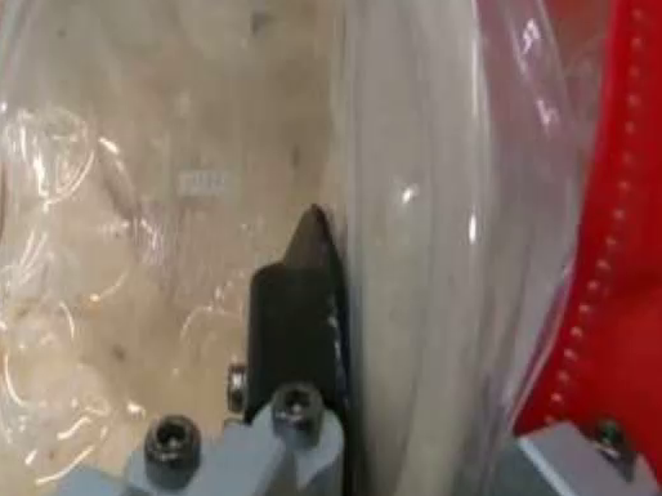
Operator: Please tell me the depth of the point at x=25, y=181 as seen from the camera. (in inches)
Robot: It's about 7.7 inches away.
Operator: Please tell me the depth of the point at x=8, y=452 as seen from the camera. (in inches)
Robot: It's about 6.8 inches away.
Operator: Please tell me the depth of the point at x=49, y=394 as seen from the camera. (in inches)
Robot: It's about 7.0 inches away.
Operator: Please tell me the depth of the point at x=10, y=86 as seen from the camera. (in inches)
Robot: It's about 7.8 inches away.
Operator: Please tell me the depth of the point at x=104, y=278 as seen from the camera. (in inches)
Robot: It's about 7.5 inches away.
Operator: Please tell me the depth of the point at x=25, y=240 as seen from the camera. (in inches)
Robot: It's about 7.6 inches away.
